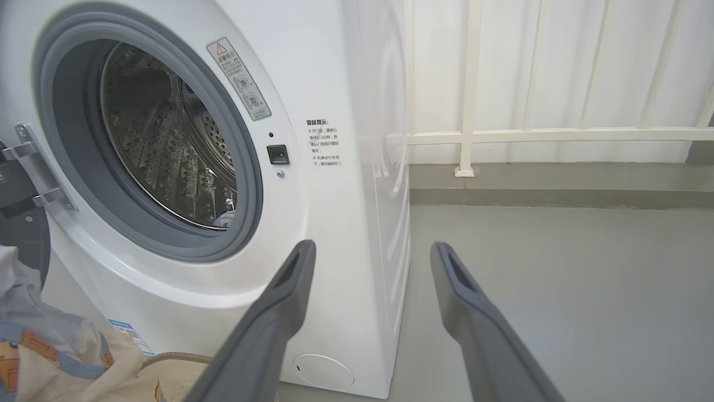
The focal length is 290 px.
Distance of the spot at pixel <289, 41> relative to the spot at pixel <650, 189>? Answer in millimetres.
1118 mm
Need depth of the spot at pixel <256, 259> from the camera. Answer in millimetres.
407 mm
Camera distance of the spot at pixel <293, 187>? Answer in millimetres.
330 mm
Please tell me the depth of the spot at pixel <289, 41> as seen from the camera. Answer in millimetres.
240 mm
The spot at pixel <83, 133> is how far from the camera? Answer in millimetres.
414 mm
